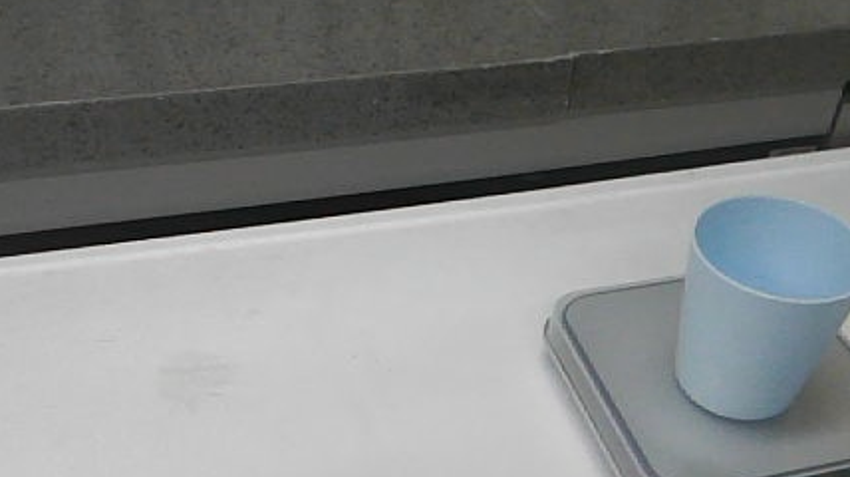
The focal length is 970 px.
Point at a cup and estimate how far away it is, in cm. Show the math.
Position in the image: (777, 269)
Edge pixels: (740, 419), (795, 201)
Size in the image = sqrt((795 - 740)^2 + (419 - 201)^2) = 225 px
Physical size ≈ 10.1 cm
Depth = focal length * physical size / size in the image = 970 * 10.1 / 225 = 43.5 cm
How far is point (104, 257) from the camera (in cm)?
59.4
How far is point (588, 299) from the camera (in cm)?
51.9
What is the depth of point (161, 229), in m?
0.617
